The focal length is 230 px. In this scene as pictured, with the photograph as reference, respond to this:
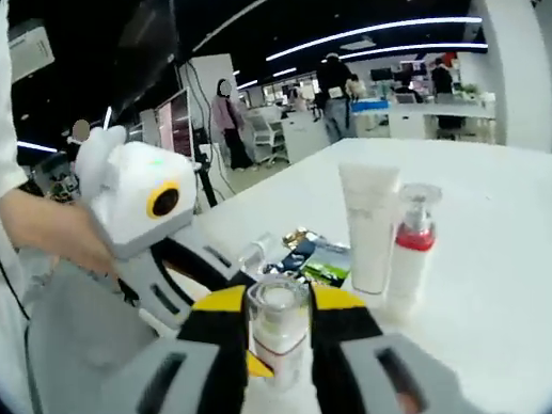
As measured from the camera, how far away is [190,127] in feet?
1.941

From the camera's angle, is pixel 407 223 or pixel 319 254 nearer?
pixel 407 223

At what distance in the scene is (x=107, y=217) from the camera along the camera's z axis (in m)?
0.110

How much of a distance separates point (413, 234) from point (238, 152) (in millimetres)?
3580

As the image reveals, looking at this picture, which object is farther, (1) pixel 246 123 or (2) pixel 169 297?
(1) pixel 246 123

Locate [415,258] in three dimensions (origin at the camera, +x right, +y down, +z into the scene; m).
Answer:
(0.125, 0.049, 0.170)

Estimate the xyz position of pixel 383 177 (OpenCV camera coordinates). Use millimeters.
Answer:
(94, -24, 178)

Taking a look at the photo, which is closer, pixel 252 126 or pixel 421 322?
pixel 421 322

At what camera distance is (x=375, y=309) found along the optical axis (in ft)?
0.810

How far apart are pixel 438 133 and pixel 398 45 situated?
3.412m

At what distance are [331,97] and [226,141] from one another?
1.950 metres

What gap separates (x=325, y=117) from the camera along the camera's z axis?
235.8cm

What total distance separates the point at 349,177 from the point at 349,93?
2.334 meters

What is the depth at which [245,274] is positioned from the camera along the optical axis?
173 mm

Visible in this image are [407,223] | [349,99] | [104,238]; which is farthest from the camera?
[349,99]

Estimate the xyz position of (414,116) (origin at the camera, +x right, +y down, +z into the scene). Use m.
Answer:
(1.387, -0.872, 1.788)

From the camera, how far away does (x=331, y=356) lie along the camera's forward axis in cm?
6.9

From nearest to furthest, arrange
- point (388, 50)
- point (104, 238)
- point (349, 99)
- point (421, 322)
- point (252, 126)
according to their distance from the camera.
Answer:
1. point (104, 238)
2. point (421, 322)
3. point (349, 99)
4. point (252, 126)
5. point (388, 50)

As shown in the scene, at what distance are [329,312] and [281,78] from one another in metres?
5.604

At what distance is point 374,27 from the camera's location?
3.082 metres

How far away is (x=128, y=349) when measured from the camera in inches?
9.27

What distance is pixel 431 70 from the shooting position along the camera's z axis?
265.0 centimetres

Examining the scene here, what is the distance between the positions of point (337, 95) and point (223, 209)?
6.655ft
